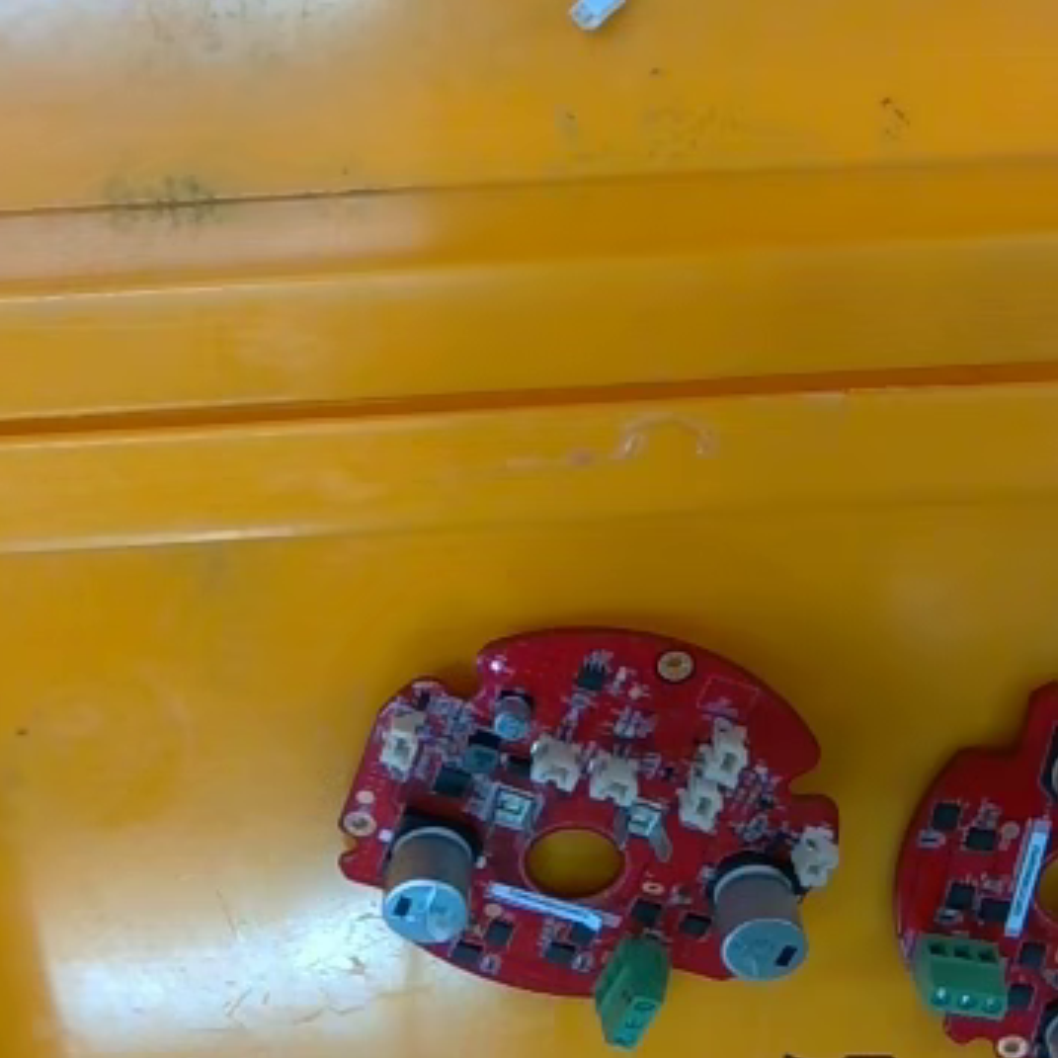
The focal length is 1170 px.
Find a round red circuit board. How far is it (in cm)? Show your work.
Pixel: (629, 739)
Endpoints: (345, 812), (834, 812)
Apparent size = 834 - 345 = 489 px
Real size ≈ 9.5 cm
Depth = focal length × real size / apparent size = 1170 × 9.5 / 489 = 22.7 cm
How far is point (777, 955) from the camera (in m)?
0.220
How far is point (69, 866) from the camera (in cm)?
23.5
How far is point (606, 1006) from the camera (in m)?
0.236
